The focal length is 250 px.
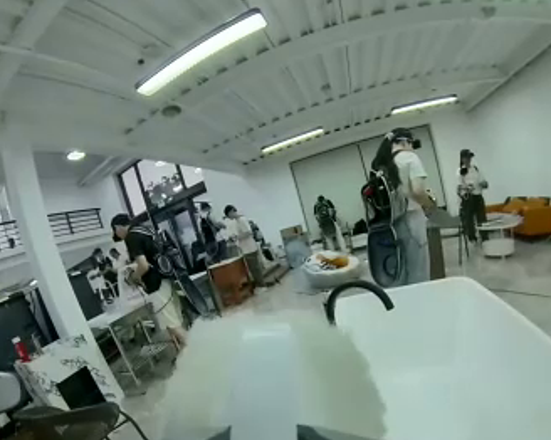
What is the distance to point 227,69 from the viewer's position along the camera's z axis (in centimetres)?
279.0

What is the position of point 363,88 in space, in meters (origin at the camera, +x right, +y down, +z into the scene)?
(1.358, -2.142, 4.004)

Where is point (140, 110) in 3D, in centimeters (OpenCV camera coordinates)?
(-152.7, -136.0, 284.4)

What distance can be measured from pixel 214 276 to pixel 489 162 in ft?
18.806

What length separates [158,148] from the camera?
148.02 inches

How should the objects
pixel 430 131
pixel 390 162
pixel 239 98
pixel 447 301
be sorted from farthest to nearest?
pixel 430 131
pixel 239 98
pixel 390 162
pixel 447 301

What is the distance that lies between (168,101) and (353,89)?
8.987 ft

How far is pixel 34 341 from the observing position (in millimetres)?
1290

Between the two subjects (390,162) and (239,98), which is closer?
(390,162)

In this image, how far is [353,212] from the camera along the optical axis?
18.088 ft

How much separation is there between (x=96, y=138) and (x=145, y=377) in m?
2.743

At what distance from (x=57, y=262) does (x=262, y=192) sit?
4.662m

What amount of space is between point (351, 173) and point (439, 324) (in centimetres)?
465.3

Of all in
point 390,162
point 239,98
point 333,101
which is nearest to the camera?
point 390,162

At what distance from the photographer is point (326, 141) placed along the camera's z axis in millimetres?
5577

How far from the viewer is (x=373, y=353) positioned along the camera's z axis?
1.181 metres

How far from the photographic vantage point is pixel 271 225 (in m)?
6.066

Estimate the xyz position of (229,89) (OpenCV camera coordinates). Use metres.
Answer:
(-0.527, -1.570, 3.059)

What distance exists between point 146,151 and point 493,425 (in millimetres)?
4290

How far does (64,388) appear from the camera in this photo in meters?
1.096

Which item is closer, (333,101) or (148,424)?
(148,424)

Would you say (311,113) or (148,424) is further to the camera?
(311,113)

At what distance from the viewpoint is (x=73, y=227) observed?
7195 mm
